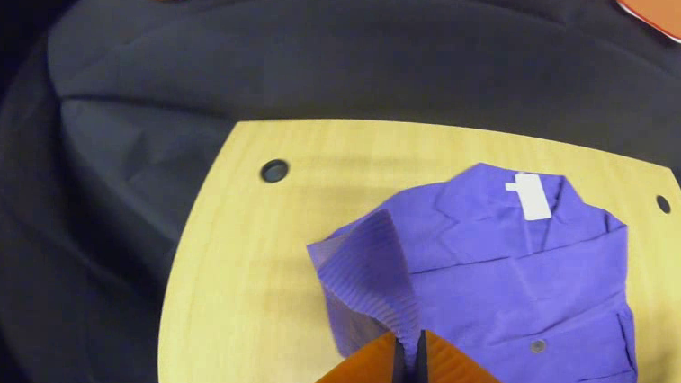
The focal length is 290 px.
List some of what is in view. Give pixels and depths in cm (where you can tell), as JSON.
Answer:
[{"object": "sleeve", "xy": [370, 275]}, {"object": "garment", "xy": [524, 298], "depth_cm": 30.9}]

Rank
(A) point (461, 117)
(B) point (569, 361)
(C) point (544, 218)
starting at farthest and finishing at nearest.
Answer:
1. (A) point (461, 117)
2. (C) point (544, 218)
3. (B) point (569, 361)

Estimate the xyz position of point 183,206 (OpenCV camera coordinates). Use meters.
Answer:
(-0.495, 0.036, 0.802)

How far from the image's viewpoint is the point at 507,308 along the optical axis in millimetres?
306

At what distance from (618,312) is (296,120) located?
29.05 inches

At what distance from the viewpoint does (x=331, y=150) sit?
1.736ft

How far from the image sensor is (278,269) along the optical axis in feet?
1.296

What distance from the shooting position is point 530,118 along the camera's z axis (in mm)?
459

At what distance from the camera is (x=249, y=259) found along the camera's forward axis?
41.5 centimetres

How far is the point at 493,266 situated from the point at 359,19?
0.446 meters

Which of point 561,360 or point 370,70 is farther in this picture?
point 370,70

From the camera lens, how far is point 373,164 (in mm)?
497

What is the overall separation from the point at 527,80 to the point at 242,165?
53.9 cm

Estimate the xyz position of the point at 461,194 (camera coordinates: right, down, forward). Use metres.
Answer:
(0.194, 0.003, 0.432)

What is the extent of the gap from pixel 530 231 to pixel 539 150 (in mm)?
230

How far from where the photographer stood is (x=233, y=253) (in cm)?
42.6

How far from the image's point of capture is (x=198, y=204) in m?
0.497

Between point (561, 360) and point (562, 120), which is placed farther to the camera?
point (562, 120)
